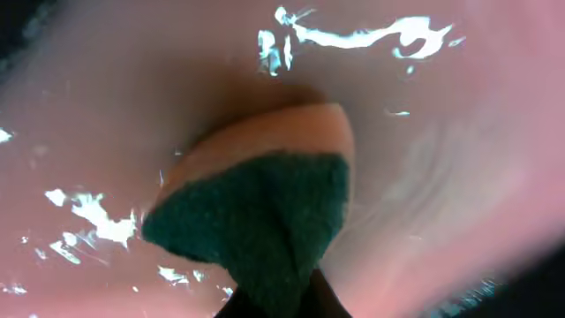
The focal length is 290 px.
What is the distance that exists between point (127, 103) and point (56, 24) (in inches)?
0.81

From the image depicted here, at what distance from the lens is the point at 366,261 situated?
0.110m

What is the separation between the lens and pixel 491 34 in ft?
0.241

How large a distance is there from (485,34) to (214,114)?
0.240ft

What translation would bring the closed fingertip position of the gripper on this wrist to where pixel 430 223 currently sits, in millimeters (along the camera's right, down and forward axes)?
(55, -10, 9)

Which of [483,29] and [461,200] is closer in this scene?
[483,29]

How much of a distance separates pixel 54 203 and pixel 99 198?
1.2 centimetres

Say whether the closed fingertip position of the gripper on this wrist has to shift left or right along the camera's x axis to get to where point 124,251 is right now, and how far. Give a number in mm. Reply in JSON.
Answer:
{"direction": "left", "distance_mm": 51}

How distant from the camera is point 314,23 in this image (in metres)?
0.067

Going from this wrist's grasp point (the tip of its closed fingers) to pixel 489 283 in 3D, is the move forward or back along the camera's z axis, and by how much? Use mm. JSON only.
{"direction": "forward", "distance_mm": 25}

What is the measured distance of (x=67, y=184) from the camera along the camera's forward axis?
78 millimetres

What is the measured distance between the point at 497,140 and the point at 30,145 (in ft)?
0.437

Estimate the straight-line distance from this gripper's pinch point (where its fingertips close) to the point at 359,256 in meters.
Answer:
0.033

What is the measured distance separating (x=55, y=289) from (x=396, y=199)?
0.392 ft

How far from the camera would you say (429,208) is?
0.101 metres

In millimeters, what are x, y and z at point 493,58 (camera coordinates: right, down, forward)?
(57, -27, 77)

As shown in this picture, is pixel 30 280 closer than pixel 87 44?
No

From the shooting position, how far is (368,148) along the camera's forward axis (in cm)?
8.6

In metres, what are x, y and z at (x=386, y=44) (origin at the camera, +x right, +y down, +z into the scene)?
(0.026, -0.029, 0.072)

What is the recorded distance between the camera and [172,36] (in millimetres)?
64

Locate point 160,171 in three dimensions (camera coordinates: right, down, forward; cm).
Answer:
(-3.5, 0.3, 8.0)

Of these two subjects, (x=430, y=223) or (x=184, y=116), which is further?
(x=430, y=223)

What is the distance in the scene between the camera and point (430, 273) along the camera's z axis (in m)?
0.118

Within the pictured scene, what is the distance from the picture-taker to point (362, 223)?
10.0cm

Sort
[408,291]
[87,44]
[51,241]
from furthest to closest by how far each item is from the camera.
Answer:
[408,291] → [51,241] → [87,44]

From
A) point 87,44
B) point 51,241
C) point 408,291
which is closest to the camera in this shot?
point 87,44

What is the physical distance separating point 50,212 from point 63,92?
0.123 ft
